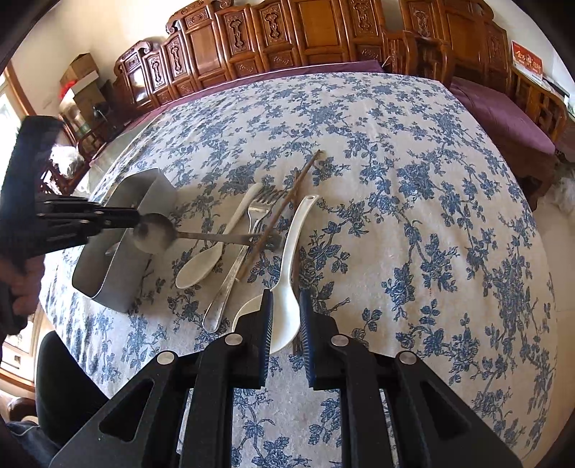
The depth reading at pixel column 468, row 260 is 161 millimeters.
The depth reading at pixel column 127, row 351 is 192 millimeters.
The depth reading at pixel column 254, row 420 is 138 millimeters.
